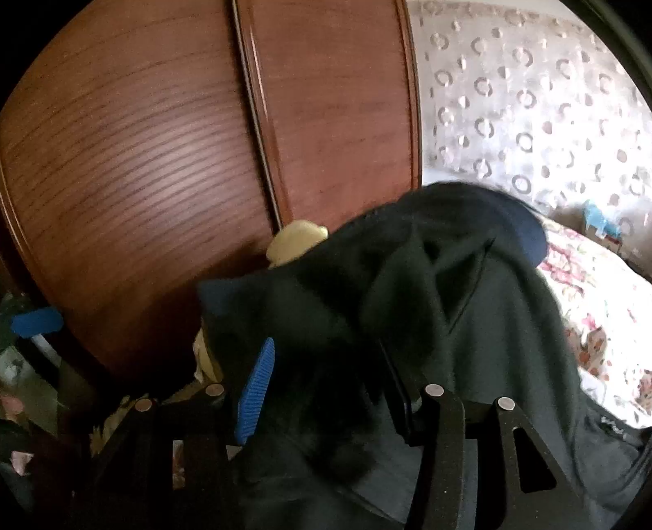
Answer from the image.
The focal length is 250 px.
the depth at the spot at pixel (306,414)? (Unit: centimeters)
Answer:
10.3 cm.
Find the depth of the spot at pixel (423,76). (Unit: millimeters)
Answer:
1415 mm.
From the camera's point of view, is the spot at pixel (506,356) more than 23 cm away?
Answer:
No.
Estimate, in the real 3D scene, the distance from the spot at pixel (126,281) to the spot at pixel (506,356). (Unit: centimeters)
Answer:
72.4 cm.
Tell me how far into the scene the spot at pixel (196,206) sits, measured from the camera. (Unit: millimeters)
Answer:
576 mm.
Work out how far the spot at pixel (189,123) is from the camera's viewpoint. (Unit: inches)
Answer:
18.5 in.
